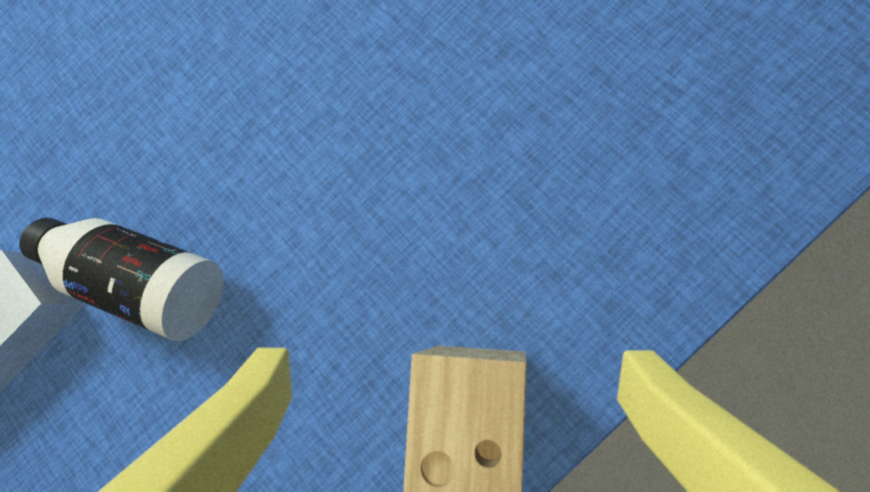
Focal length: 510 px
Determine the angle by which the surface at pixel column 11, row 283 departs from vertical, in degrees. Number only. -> 90
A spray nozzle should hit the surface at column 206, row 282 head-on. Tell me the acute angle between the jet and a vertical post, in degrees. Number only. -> 90
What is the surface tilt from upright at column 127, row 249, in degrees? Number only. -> 49
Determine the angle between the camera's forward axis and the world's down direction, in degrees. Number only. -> 13
